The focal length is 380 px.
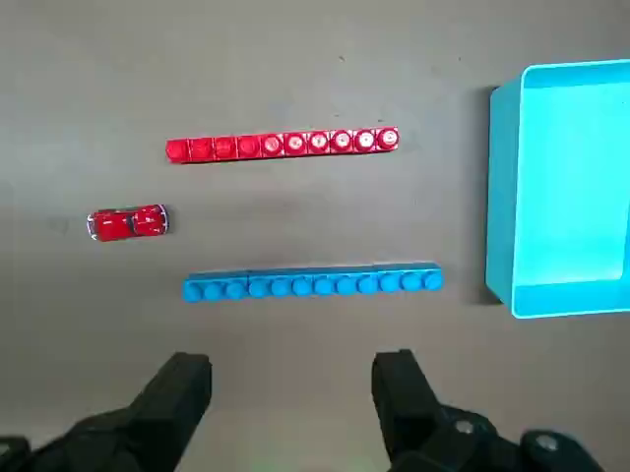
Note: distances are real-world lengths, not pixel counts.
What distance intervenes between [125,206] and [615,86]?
0.735 metres

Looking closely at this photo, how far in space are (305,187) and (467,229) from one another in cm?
25.4

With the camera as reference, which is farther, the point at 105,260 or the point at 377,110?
the point at 105,260

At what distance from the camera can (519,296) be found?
56.3 cm

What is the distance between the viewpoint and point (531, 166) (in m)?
0.562

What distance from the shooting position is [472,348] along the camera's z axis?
2.033 feet

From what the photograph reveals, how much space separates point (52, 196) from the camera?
56.1 cm

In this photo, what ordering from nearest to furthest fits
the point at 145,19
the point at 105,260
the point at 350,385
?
the point at 145,19
the point at 105,260
the point at 350,385

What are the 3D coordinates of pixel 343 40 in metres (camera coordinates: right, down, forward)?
(0.035, -0.278, 0.527)

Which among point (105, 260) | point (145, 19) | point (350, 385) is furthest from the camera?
point (350, 385)

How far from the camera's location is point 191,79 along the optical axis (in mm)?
533

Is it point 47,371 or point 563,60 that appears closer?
point 563,60

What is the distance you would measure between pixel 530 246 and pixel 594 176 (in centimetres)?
13.7

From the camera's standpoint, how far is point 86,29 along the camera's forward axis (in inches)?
20.41

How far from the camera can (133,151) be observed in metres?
0.551

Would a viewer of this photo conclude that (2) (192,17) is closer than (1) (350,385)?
Yes

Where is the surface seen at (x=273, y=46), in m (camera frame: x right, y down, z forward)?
(-0.062, -0.269, 0.527)

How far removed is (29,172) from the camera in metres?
0.554

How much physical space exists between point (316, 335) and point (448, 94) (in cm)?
41.4

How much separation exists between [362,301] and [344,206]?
0.505ft

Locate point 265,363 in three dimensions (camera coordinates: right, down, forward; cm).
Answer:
(-8.6, 20.1, 61.8)

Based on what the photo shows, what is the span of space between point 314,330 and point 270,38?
0.437 meters

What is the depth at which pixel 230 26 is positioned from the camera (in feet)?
1.708
